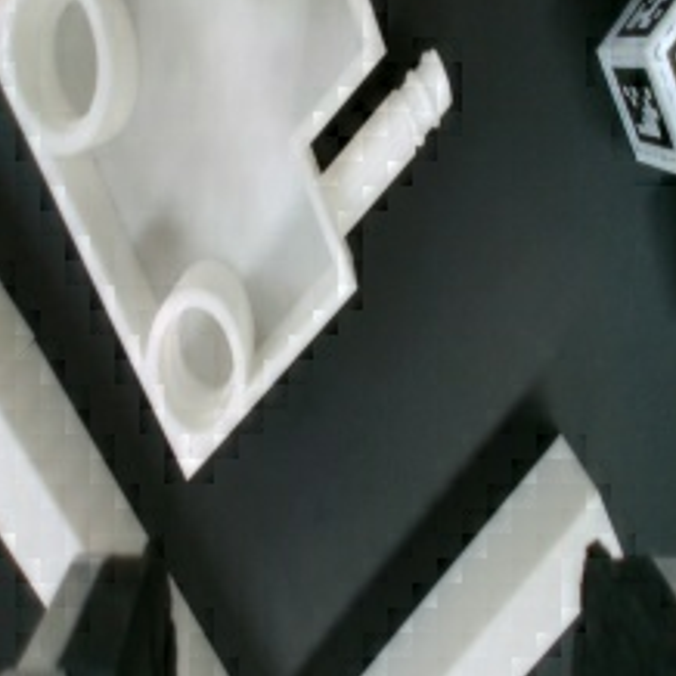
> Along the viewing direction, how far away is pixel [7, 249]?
18.7 centimetres
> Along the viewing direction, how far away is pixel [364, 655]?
22.4 centimetres
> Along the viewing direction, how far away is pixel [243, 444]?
20.4 centimetres
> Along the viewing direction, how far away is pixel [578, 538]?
18.3 centimetres
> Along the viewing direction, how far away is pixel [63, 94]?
17.6 centimetres
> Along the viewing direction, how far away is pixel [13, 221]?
18.5 centimetres
